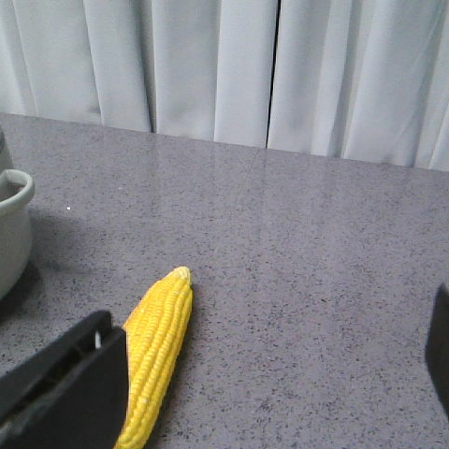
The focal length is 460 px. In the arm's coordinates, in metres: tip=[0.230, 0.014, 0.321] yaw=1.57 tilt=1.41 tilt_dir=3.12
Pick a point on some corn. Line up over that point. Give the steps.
Corn: pixel (157, 347)
Spot straight below the gripper: below the image
Error right in the image ≈ -0.074 m
Error up in the image ≈ 0.158 m
Image right, in the arm's axes = (cos(yaw), sin(yaw)) = (cos(1.57), sin(1.57)) = (0.001, 1.000)
Image up, in the arm's axes = (-sin(yaw), cos(yaw)) = (-1.000, 0.001)
Move = error right * image right + error up * image up = -0.074 * (0.001, 1.000) + 0.158 * (-1.000, 0.001) = (-0.158, -0.074) m
Target = tip + move = (0.230, 0.014) + (-0.158, -0.074) = (0.072, -0.060) m
Length of the move = sqrt((-0.158)^2 + (-0.074)^2) = 0.174 m
Lined up already (within 0.02 m)? 0.174 >= 0.02, so no
